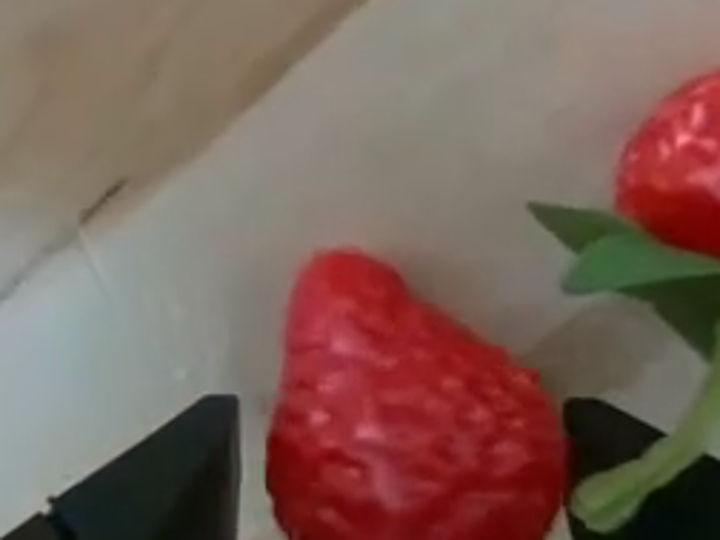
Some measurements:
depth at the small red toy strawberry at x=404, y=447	8.7 centimeters
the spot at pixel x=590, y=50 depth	9.6 centimeters
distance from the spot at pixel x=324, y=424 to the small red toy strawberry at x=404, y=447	0.8 centimeters
